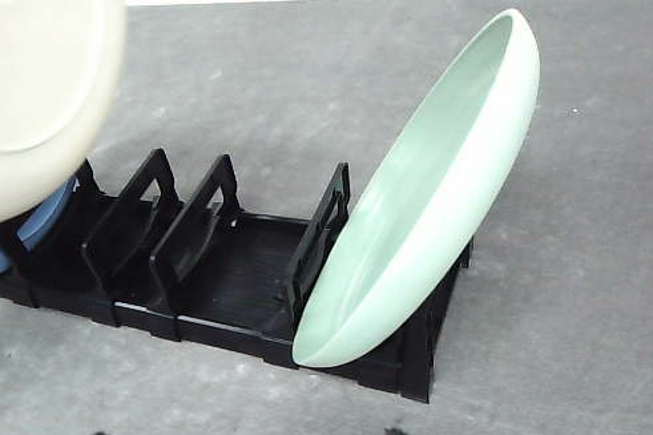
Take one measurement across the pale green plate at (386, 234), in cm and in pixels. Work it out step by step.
Actual size ≈ 16.5 cm
Opposite edges: (317, 366), (533, 36)
Apparent size = √((533 - 317)² + (366 - 36)²) = 394 px
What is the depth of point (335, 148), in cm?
51.4
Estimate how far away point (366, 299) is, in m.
0.241
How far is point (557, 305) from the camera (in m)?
0.364
